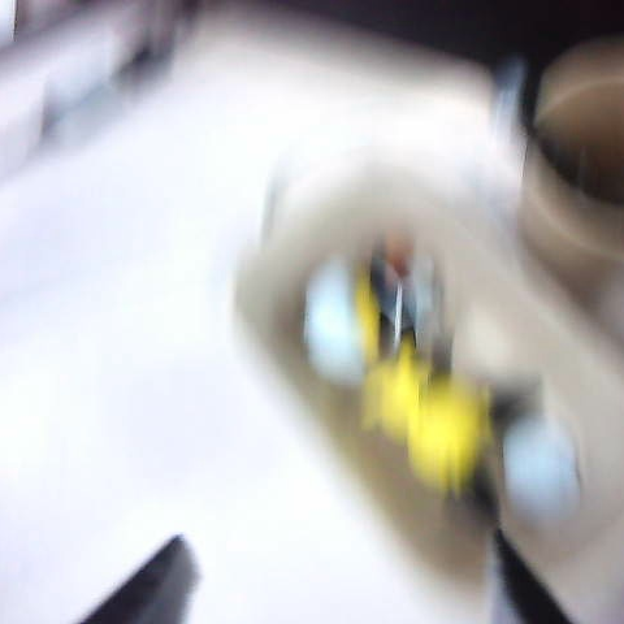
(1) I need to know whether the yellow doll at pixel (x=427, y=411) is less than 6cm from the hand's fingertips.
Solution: No.
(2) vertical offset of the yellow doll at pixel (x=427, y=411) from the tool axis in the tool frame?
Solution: Down 8.0cm.
